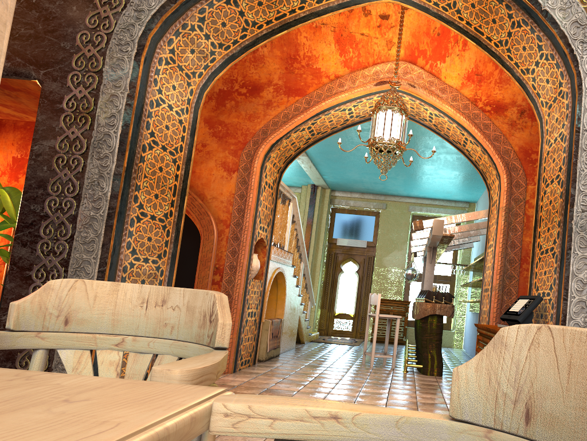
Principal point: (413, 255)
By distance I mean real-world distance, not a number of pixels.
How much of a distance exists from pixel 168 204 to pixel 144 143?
0.68 meters

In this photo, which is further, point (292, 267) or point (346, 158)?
point (346, 158)

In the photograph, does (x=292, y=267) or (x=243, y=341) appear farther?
(x=292, y=267)

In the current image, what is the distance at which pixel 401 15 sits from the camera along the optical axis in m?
6.46

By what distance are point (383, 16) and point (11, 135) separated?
569cm

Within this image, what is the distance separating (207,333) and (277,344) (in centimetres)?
789

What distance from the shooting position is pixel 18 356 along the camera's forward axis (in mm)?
3731

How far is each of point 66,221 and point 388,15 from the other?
485 cm

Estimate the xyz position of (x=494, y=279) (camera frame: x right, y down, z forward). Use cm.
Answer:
(120, 35, 701)

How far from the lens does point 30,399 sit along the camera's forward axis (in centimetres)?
69

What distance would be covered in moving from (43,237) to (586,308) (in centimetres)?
426

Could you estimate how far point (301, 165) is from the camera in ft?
40.2

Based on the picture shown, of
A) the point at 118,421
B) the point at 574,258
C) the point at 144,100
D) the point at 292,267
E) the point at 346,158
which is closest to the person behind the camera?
the point at 118,421

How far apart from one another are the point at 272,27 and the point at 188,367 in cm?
484

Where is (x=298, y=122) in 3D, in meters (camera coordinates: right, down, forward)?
(-1.70, -1.96, 7.20)

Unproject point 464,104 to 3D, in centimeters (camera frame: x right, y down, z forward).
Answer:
(75, -224, 726)

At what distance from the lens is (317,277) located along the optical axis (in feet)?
47.4

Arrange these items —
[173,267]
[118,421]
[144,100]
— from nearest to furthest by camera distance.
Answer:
1. [118,421]
2. [144,100]
3. [173,267]

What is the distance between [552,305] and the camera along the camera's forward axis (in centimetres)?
407

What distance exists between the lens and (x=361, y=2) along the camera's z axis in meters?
5.17

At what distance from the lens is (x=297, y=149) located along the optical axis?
26.5 feet

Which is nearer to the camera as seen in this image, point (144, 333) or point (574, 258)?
point (144, 333)

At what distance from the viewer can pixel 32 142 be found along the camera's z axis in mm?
3917
